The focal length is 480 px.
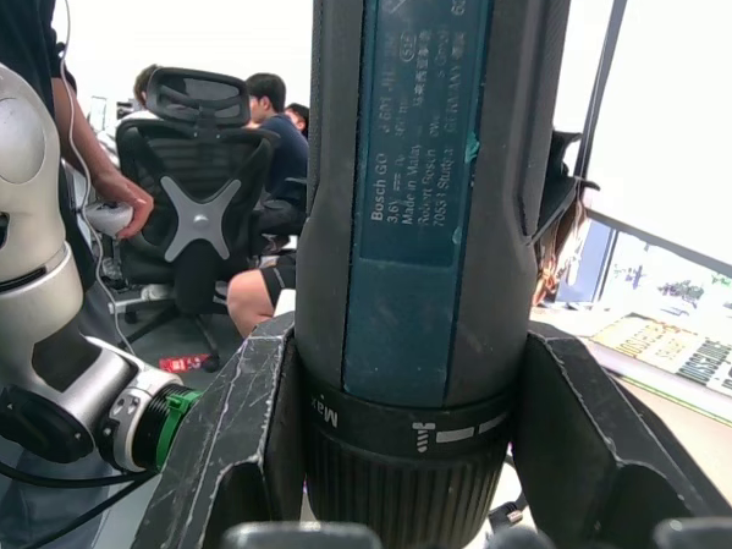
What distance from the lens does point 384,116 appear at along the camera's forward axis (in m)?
0.06

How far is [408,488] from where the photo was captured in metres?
0.07

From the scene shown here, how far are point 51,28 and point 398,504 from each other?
2.379 ft

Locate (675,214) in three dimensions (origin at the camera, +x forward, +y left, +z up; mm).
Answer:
(1081, -703, 136)

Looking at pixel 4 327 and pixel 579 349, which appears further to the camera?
pixel 4 327

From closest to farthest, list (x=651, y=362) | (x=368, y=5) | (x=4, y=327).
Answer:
(x=368, y=5), (x=4, y=327), (x=651, y=362)

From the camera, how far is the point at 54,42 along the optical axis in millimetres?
599

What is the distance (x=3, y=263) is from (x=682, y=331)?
75.1cm

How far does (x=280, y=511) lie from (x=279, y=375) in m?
0.02

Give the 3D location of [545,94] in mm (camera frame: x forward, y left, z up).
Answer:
(64, -24, 24)

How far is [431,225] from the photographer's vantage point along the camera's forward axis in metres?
0.06

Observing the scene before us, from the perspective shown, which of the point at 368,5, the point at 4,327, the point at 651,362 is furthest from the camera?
the point at 651,362

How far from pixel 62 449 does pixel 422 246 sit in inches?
13.46

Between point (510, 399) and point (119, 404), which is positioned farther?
point (119, 404)

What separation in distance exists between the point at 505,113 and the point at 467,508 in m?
0.06

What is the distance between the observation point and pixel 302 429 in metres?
0.08

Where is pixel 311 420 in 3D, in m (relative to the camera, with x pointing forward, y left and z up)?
(0.078, 0.009, -0.024)

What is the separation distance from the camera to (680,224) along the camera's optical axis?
3.525 feet

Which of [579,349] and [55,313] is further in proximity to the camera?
[55,313]

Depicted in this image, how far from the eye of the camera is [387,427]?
72mm

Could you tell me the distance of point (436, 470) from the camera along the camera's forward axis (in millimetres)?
74

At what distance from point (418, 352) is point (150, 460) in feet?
1.04

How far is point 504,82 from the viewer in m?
0.06
